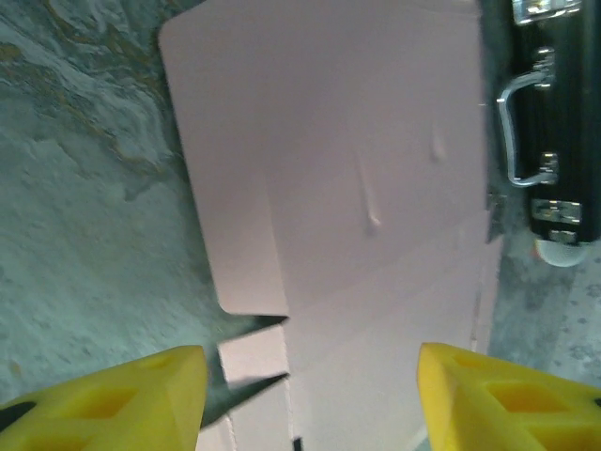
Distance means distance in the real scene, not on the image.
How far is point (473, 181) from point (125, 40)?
9.00 inches

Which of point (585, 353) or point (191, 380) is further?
point (585, 353)

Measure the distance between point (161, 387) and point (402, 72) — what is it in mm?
190

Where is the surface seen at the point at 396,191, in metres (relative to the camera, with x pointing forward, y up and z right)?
(0.206, 0.019, 0.051)

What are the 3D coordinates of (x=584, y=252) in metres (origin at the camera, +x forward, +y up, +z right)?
(0.406, -0.029, 0.311)

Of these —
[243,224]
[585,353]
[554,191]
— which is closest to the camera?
[243,224]

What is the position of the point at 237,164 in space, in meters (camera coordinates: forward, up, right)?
(0.151, 0.025, -0.028)

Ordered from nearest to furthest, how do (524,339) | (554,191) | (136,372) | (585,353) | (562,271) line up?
(136,372) → (554,191) → (524,339) → (562,271) → (585,353)

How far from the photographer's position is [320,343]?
181mm

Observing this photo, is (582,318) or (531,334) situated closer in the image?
(531,334)

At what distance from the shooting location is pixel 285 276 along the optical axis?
16.0cm

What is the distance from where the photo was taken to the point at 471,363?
0.253ft

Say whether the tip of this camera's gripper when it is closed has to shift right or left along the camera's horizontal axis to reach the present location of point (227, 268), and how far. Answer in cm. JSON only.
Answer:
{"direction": "left", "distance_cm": 3.3}

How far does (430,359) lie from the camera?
83mm

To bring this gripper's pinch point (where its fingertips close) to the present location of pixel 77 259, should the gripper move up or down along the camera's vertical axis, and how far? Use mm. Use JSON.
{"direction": "up", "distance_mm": 24}

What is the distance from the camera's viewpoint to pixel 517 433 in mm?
54

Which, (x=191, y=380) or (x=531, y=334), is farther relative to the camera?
(x=531, y=334)

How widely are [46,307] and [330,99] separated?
14.1 centimetres

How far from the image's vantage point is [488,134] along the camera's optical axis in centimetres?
30.8

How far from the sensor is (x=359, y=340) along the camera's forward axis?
7.95 inches

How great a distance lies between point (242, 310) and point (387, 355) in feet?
0.38

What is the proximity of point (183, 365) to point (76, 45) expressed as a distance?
0.10 metres

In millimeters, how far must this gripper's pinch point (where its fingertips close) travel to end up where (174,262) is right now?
75

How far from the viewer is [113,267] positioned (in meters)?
0.13

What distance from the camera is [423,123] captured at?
0.707 feet

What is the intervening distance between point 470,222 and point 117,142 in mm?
233

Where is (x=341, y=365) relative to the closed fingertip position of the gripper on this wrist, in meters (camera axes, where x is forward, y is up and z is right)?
(0.103, -0.040, 0.018)
